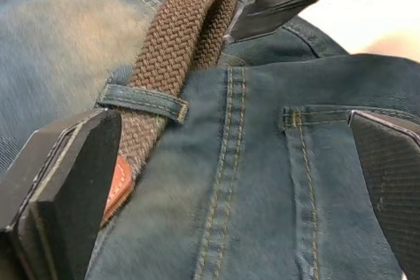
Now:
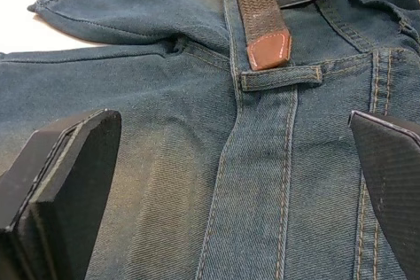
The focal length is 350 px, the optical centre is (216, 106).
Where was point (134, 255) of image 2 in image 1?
hidden
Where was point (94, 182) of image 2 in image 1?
on the gripper
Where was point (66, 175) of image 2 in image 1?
on the gripper
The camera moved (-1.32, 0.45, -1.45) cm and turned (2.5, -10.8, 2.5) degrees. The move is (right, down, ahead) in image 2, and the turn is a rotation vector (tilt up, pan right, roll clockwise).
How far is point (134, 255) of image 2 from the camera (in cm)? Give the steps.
Same point in image 1: hidden, so can't triangulate
Depth ≈ 19.5 cm
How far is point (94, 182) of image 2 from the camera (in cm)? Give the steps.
Same point in image 1: it moves with the camera, so can't triangulate
Depth ≈ 7.9 cm
